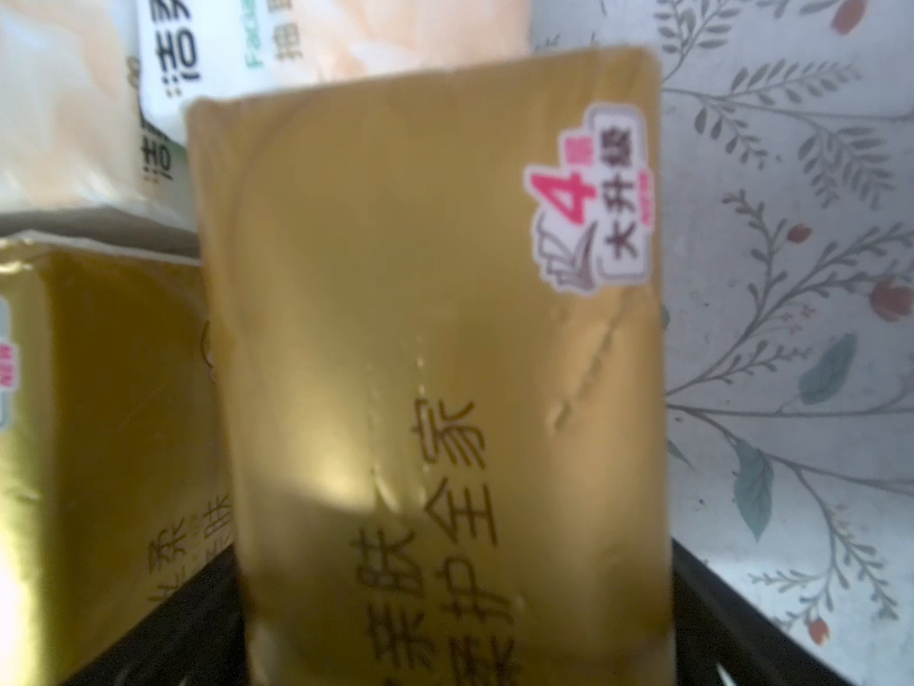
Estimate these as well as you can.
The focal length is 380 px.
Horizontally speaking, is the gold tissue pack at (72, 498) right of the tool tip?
no
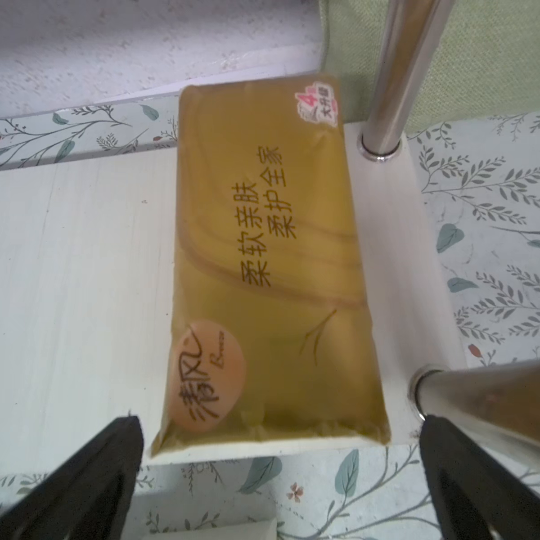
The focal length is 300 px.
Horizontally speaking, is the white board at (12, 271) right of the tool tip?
no
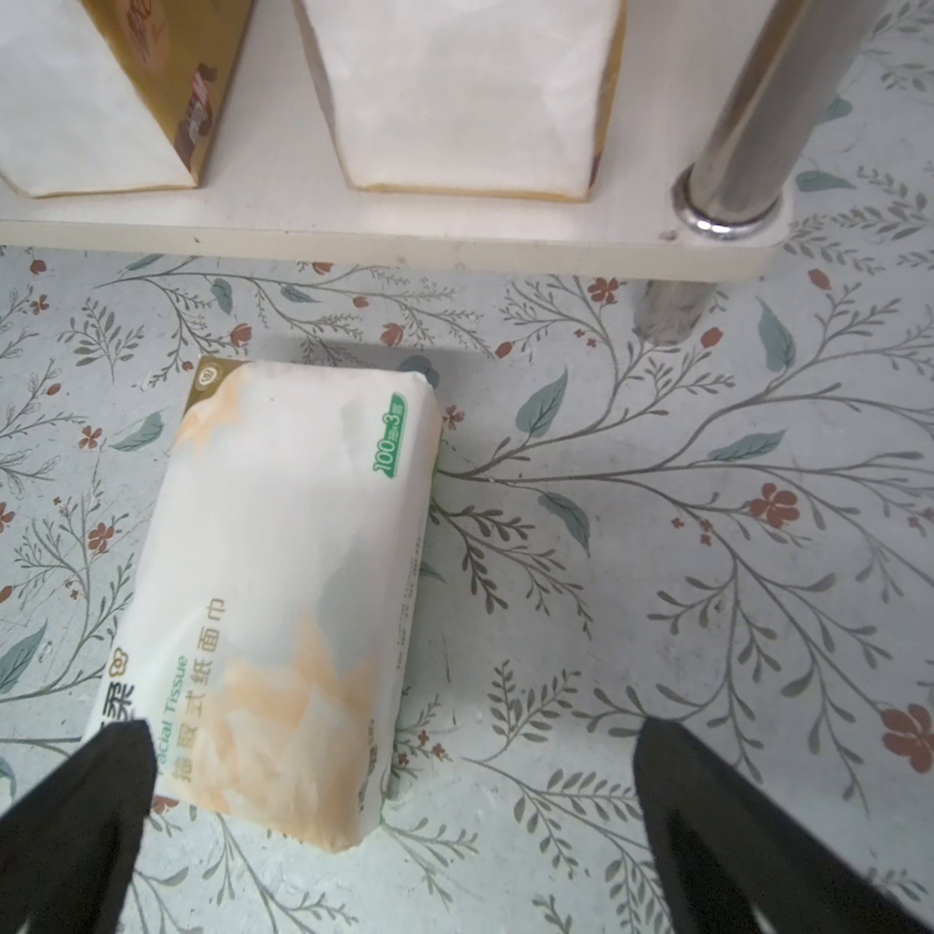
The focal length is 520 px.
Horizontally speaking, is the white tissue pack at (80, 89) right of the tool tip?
no
